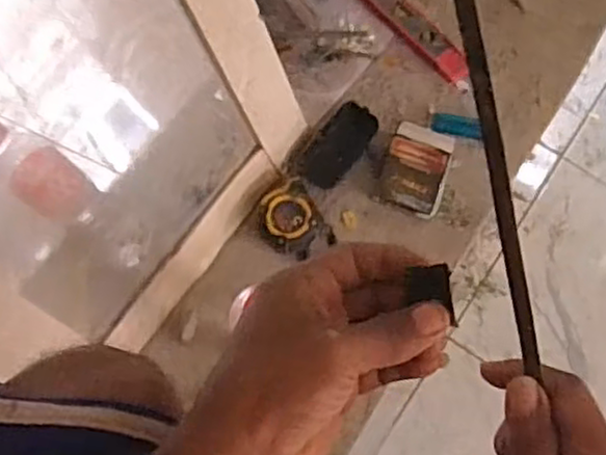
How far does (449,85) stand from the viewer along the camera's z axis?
88.9cm

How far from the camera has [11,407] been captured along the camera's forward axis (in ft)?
1.21

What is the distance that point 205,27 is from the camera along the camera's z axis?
64.7 cm

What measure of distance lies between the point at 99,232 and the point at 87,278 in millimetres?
51

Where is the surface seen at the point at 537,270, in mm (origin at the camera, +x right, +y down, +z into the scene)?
(487, 87, 1504)

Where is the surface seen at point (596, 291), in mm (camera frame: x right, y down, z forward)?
(611, 131, 1512)

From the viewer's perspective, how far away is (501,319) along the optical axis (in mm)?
1470

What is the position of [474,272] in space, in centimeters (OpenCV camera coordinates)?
(35.5, 9.1, 150.7)

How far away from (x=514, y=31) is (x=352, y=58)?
0.715 ft

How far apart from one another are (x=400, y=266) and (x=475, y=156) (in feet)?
1.70

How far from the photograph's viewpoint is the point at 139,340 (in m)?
0.76

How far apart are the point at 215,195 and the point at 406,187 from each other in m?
0.21

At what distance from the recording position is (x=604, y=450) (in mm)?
349

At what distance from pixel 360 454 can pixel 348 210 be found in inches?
27.41

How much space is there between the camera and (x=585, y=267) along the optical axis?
152.5 cm

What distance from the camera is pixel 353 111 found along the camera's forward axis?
84.9 cm

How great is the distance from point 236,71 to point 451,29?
0.36 meters

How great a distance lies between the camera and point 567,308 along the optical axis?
150.5 cm
